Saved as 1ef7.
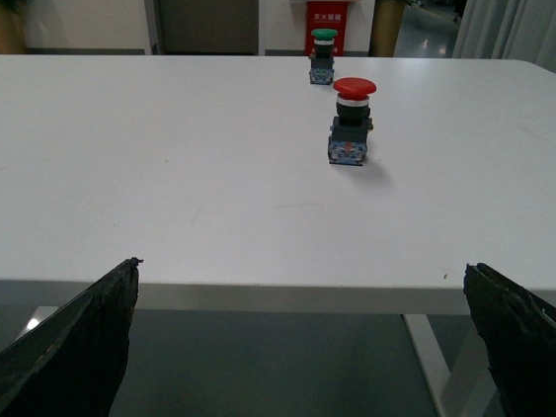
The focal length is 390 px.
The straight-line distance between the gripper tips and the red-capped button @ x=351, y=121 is 269 mm.
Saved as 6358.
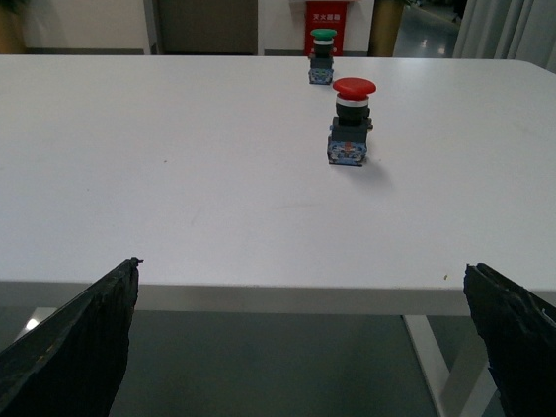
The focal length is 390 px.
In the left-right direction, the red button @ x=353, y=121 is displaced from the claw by 70 mm to the right.
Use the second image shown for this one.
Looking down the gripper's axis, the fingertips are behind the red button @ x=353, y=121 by 252 mm.
